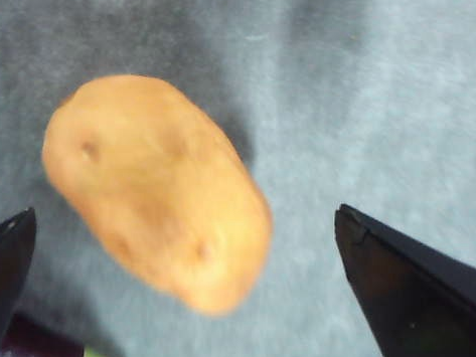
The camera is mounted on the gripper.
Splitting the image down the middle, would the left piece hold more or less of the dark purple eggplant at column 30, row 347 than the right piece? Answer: more
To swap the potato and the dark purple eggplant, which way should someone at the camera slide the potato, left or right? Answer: left
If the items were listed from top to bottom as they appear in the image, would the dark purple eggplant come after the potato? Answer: yes
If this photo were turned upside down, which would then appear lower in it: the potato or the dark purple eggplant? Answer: the potato
